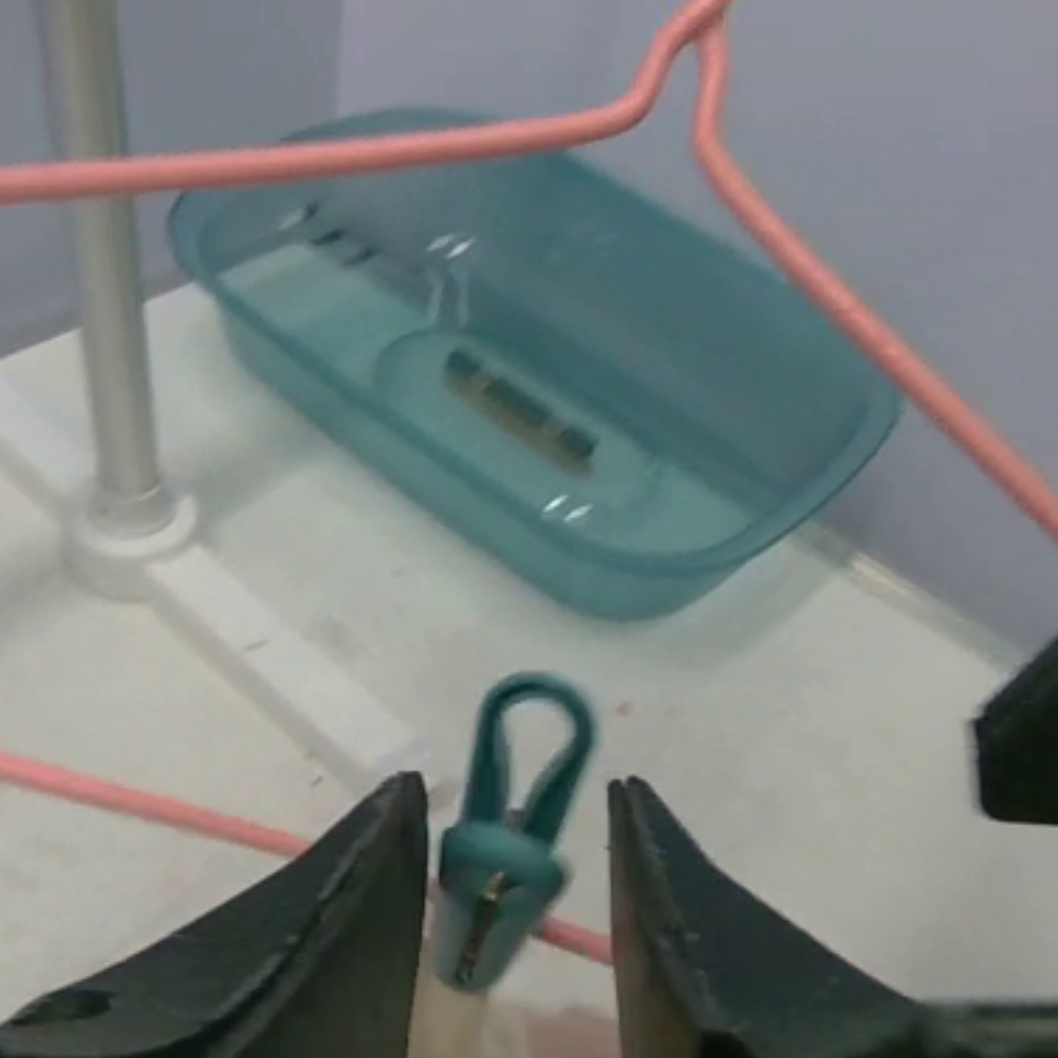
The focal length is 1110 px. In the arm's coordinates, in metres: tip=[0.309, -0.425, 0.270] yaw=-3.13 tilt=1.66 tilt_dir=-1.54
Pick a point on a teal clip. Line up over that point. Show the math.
Teal clip: at (488, 890)
Where the gripper would land: (483, 918)
Error right in the image ≈ 0.000 m
Error up in the image ≈ 0.005 m
Image right, in the arm's axes = (cos(yaw), sin(yaw)) = (cos(-3.13), sin(-3.13)) = (-1.000, -0.012)
Image up, in the arm's axes = (-sin(yaw), cos(yaw)) = (0.012, -1.000)
Move = error right · image right + error up · image up = 0.000 · (-1.000, -0.012) + 0.005 · (0.012, -1.000) = (0.000, -0.005) m
Target = tip + move = (0.309, -0.425) + (0.000, -0.005) = (0.309, -0.430) m
Length of the move = √(0.000² + (-0.005)²) = 0.005 m
Lined up before the move (within 0.02 m)? 0.005 < 0.02, so yes
